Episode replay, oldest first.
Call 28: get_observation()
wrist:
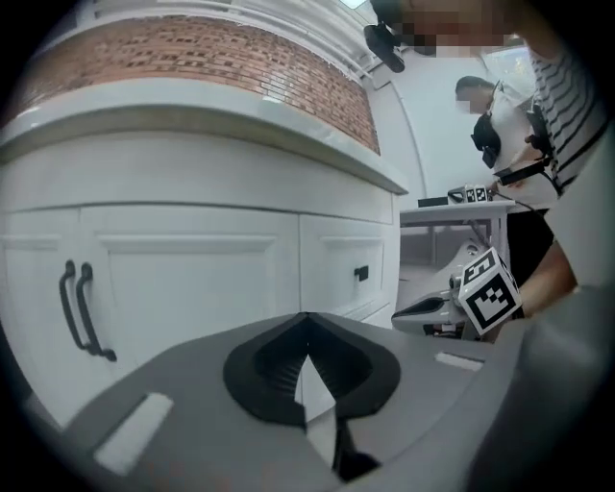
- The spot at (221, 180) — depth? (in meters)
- 0.145 m
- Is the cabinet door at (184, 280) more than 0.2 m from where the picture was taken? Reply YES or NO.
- NO
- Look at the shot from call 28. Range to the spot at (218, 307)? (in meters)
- 0.147 m
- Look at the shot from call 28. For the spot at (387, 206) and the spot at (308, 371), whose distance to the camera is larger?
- the spot at (387, 206)
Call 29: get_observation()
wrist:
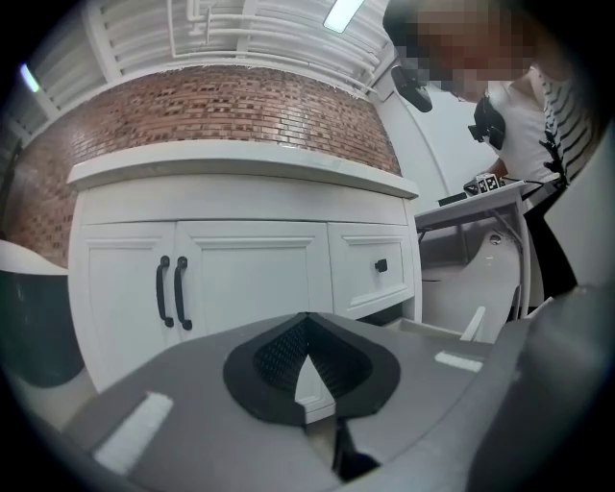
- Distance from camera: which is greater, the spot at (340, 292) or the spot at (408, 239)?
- the spot at (408, 239)
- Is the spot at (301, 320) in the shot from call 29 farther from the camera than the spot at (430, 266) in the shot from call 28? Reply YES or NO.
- NO
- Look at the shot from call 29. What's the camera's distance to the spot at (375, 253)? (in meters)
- 0.338 m
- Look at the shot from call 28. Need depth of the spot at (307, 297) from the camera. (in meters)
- 0.214 m
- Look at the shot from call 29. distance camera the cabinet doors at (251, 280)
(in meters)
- 0.237 m
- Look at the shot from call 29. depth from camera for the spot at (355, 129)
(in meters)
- 1.107 m
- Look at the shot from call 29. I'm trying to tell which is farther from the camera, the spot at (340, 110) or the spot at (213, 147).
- the spot at (340, 110)
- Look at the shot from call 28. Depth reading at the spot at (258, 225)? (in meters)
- 0.172 m
